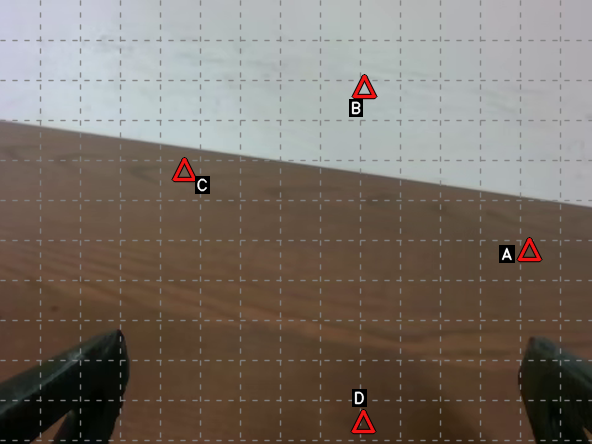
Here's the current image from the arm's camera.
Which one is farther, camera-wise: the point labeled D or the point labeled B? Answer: point labeled B
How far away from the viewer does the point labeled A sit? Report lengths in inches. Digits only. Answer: 17.8
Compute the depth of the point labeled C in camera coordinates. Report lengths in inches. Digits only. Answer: 22.8
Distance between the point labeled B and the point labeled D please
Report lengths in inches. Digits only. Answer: 16.6
